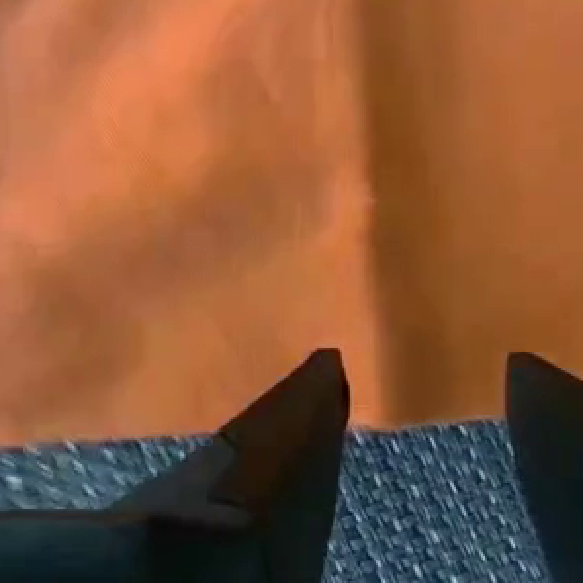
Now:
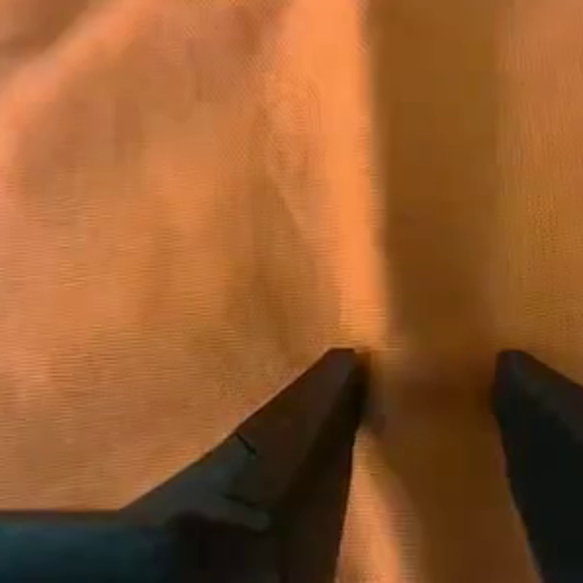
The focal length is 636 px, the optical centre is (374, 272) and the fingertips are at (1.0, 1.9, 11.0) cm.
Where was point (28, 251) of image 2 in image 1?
[51, 138]
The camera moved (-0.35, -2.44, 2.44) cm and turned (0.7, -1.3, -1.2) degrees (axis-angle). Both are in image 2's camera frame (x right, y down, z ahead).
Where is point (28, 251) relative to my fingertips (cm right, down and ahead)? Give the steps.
In image 1: (51, 138)
Lens distortion: small
Without the rotation = (51, 138) rotated by (-0.7, 1.3, 1.2) degrees = (72, 141)
Disparity in y = 141 - 251 = -110 px
Pixels from centre = 141 - 272 = -131 px
Depth = (focal length * move down - pixels from centre * move ahead) / disparity = (636 * (-2.44) - (-131) * 2.44) / (-110) = (-1551.84 - (-319.64)) / (-110) = -1232.2 / (-110) = 11.2 cm
Right of the camera = (x - centre x) * depth / focal length = (28 - 374) * 11.2 / 636 = -6.1 cm
Down from the camera = (y - centre y) * depth / focal length = (251 - 272) * 11.2 / 636 = -0.4 cm
Offset = (right, down, depth) - fingertips = (-6.1, -0.4, 11.2) - (1.0, 1.9, 11.0) = (-7.1, -2.3, 0.2) cm
Would the fingertips close on that exact spot? no
